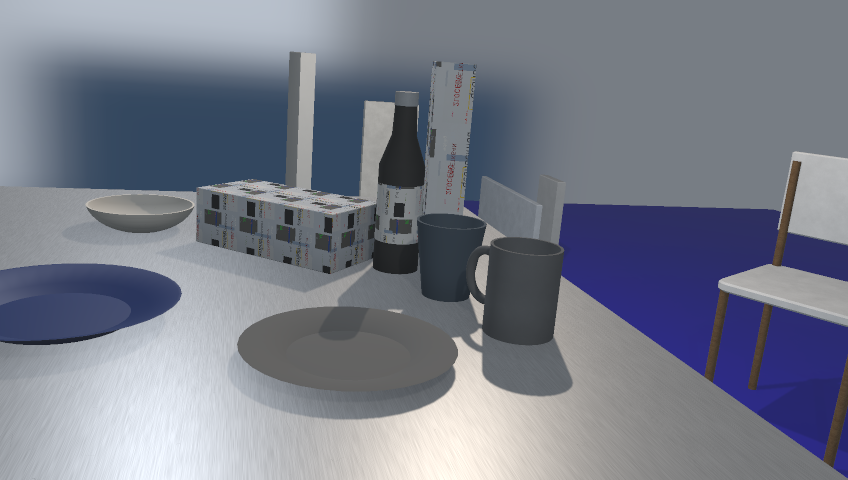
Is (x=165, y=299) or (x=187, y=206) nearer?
(x=165, y=299)

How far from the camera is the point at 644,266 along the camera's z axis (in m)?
4.171

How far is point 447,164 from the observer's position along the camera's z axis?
105.8 cm

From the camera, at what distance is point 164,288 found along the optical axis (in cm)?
76.2

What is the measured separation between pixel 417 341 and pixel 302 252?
29.1 cm

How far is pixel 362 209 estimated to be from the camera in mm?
957

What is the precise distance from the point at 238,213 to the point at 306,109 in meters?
2.770

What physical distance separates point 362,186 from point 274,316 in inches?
132.83

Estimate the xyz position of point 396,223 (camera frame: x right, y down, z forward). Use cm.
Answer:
(-3.5, -2.1, 92.4)

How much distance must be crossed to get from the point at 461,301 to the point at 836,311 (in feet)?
5.281

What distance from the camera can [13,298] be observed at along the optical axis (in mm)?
736

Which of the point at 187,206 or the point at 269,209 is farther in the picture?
the point at 187,206

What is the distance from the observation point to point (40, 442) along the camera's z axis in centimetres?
49.2

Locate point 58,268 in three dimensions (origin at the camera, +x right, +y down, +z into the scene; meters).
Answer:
(-0.400, 0.031, 0.794)

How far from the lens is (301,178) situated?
3731 millimetres

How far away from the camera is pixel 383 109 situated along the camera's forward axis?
3985 millimetres

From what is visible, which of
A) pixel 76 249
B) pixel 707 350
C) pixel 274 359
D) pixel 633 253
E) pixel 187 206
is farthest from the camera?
pixel 633 253

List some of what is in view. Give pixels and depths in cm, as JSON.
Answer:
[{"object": "box", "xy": [287, 224], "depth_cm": 93.6}]
